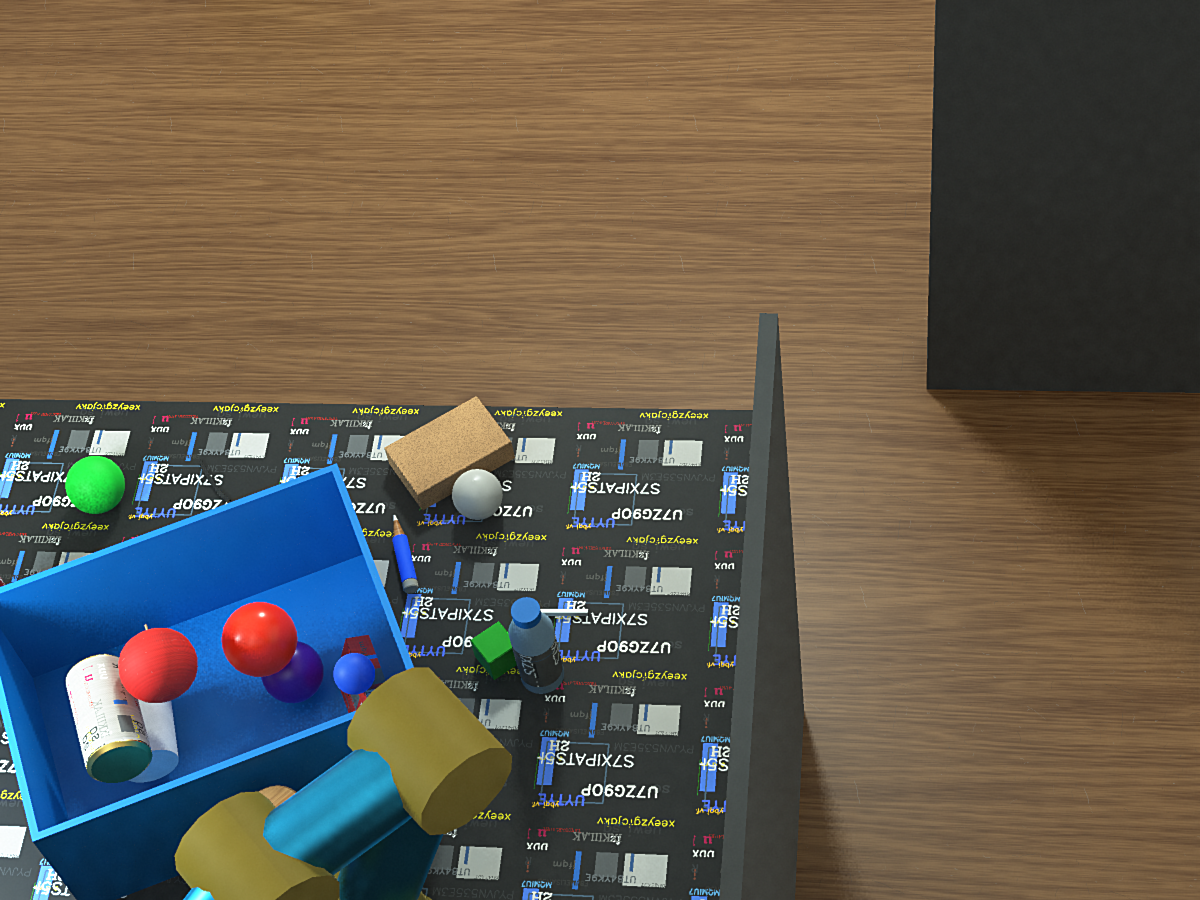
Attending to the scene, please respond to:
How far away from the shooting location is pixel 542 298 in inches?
142.21

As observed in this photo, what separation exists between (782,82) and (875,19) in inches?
8.61

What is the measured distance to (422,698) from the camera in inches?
76.53

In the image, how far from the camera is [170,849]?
221.7 centimetres

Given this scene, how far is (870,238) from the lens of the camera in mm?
3610

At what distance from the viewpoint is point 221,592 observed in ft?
7.94

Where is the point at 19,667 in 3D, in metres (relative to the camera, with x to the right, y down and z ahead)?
(-0.623, 0.233, 2.354)

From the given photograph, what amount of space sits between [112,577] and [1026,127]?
1358 mm

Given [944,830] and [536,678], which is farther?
[944,830]

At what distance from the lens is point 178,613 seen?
2.42 meters

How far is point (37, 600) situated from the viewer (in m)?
2.31

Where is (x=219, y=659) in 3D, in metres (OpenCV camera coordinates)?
(-0.416, 0.229, 2.402)

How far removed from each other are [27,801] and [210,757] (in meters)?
0.24

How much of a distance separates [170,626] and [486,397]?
1149mm

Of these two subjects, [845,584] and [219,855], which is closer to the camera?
[219,855]

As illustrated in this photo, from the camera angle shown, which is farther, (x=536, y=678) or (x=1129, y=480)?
(x=1129, y=480)

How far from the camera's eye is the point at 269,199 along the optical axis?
380.3 cm
